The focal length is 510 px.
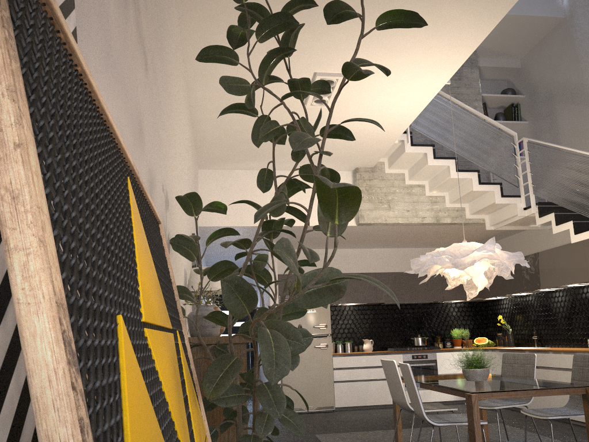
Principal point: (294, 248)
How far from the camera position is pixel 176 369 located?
48.5 inches

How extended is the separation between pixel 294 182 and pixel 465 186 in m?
4.93

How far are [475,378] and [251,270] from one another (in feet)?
9.45

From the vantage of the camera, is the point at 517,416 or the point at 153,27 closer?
the point at 153,27

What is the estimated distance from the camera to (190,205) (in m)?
2.84

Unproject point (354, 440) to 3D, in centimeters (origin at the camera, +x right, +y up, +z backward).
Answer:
(67, -214, -569)

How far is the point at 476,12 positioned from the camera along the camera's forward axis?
153 inches

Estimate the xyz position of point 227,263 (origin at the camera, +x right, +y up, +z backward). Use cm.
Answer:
(-36, -8, -275)

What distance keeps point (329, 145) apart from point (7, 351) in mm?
6198

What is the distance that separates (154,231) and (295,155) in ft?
2.36

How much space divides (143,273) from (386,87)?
449cm

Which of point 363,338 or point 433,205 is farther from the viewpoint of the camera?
point 363,338

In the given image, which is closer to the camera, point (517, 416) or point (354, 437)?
point (354, 437)

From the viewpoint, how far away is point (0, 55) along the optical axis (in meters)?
0.40

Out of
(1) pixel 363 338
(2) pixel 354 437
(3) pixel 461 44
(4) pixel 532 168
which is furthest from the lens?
(1) pixel 363 338

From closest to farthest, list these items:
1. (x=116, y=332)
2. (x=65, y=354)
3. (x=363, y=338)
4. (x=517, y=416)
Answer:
(x=65, y=354)
(x=116, y=332)
(x=517, y=416)
(x=363, y=338)

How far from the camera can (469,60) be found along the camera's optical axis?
7.91 meters

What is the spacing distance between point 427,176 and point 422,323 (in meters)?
3.09

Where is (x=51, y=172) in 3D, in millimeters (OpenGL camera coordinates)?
(-234, 74, -491)

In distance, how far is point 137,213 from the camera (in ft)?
3.79

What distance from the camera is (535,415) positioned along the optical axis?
4.23 metres

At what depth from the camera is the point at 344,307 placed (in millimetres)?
9023

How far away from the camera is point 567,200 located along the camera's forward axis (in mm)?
5771
